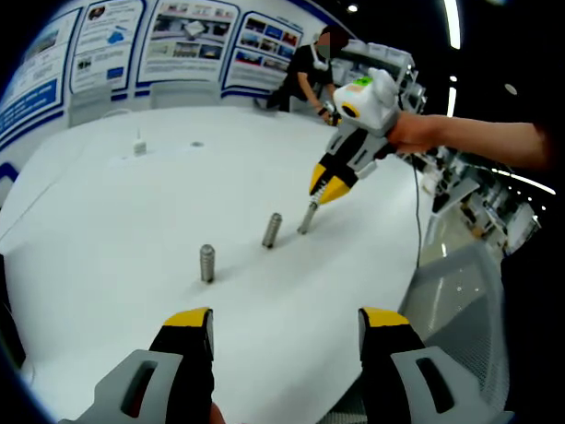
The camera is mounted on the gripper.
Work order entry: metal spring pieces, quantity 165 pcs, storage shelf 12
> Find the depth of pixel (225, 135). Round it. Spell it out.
sixty centimetres
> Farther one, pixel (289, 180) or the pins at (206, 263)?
pixel (289, 180)
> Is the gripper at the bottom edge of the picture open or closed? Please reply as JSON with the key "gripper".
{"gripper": "open"}
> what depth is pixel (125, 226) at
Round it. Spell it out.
twenty-two centimetres
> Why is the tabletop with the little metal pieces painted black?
It isn't black; the tabletop is white.
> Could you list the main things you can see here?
White table, small metal cylinders, two grippers, wall posters, a person, a mesh bin
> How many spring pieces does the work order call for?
The work order calls for 165 pcs.
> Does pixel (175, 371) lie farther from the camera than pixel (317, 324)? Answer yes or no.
no
